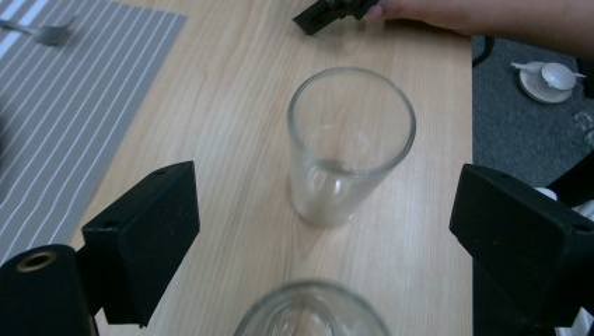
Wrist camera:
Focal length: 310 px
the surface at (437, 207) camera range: 9.9 in
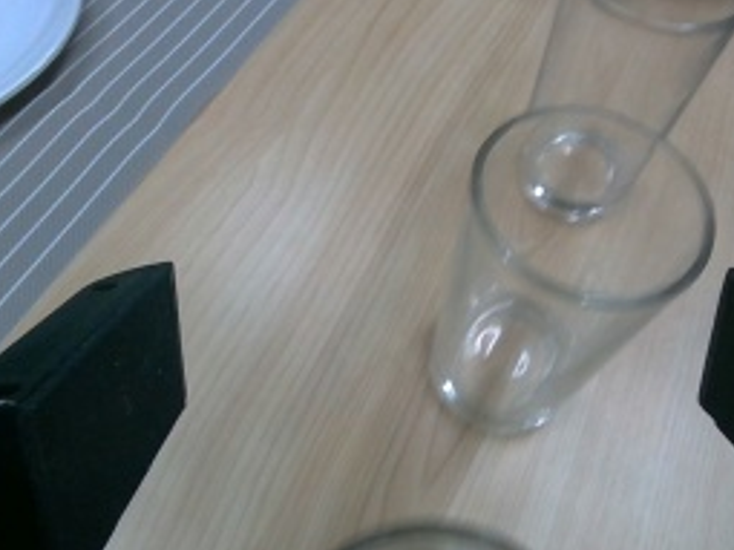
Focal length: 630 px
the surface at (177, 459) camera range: 9.0 in
